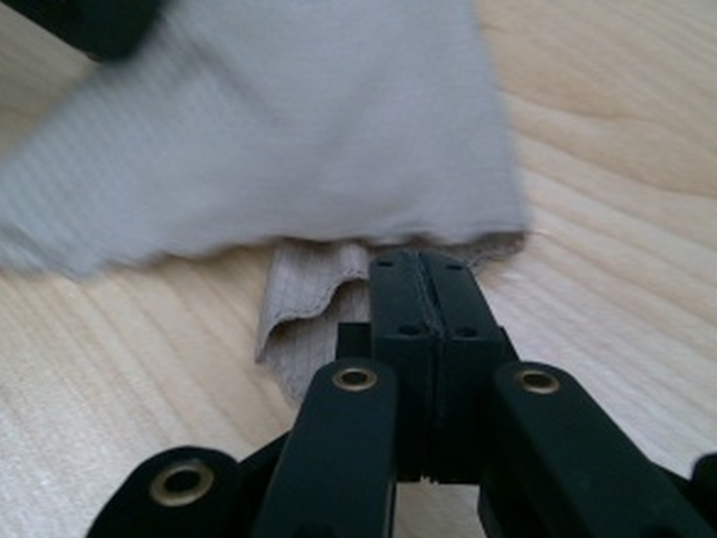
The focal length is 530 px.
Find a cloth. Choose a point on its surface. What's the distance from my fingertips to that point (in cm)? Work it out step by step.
Where the fingertips would meet: at (413, 309), depth ~ 11.2 cm
Cloth: at (297, 116), depth ~ 12.6 cm
Ahead = object depth - fingertip depth = 12.6 - 11.2 = 1.4 cm
Right of the fingertips ~ -2.6 cm
Down from the fingertips ~ -4.5 cm
Straight-line distance = sqrt(ahead**2 + right**2 + down**2) = sqrt(1.4**2 + (-2.6)**2 + (-4.5)**2) = 5.4 cm
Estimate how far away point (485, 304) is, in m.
0.079
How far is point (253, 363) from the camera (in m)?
0.109
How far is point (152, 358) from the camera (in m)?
0.111
